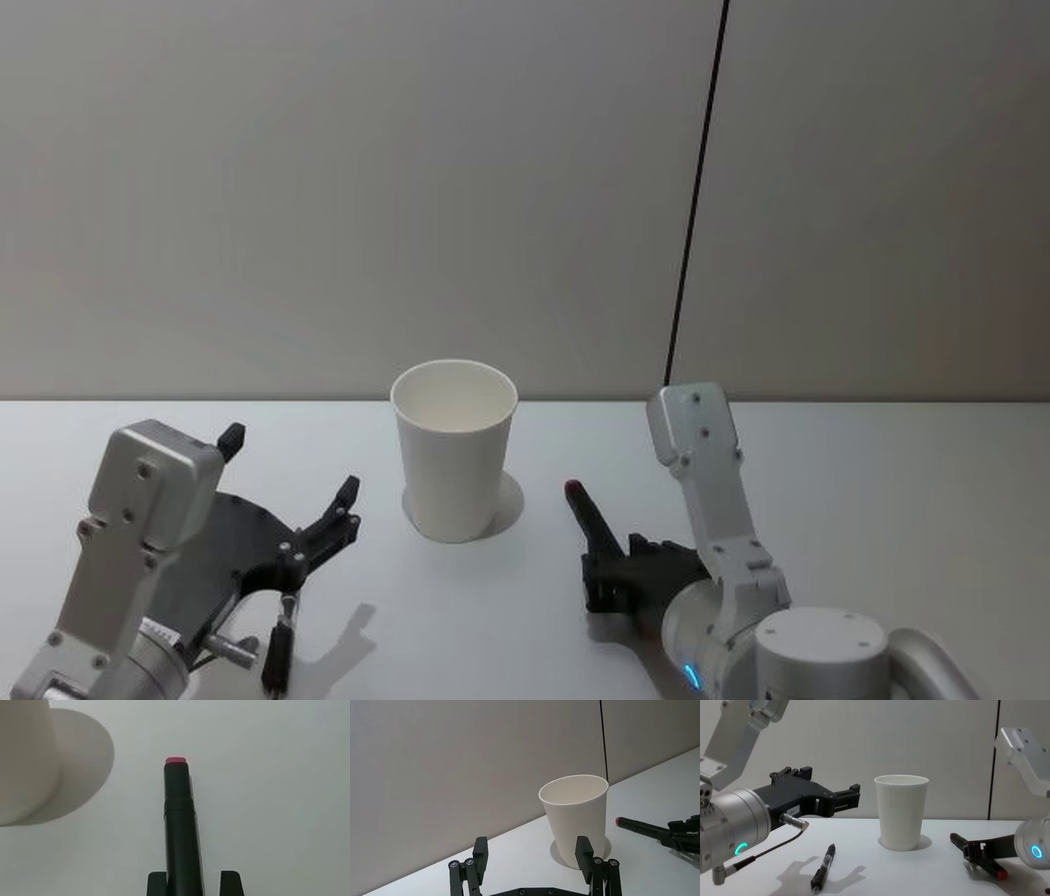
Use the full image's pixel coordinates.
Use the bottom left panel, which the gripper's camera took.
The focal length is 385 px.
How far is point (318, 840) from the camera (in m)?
0.196
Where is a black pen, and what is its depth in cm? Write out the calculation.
Location: (181, 842)
Edges: (167, 862), (200, 860)
Span in pixels = √((200 - 167)² + (862 - 860)²) = 33 px
Physical span ≈ 1.5 cm
Depth = focal length × physical span / span in pixels = 385 × 1.5 / 33 = 17.5 cm
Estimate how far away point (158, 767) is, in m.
0.223
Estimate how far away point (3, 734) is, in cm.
15.8
